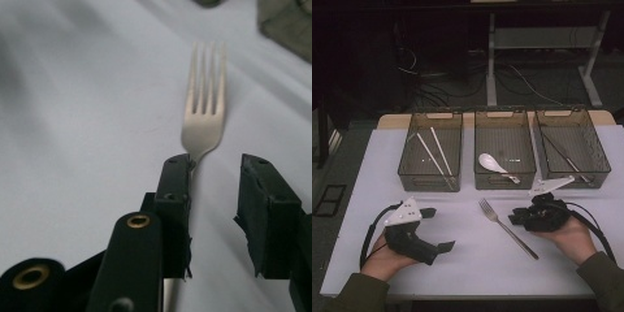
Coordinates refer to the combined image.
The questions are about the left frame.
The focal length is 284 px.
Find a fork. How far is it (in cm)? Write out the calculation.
Pixel: (204, 97)
Endpoints: (185, 99), (225, 104)
Size in pixels = sqrt((225 - 185)^2 + (104 - 99)^2) = 40 px
Actual size: about 2.6 cm
Depth = focal length * actual size / size in pixels = 284 * 2.6 / 40 = 18.5 cm
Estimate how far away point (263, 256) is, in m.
0.07
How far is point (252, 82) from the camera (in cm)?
17.3
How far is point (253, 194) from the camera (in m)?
0.08
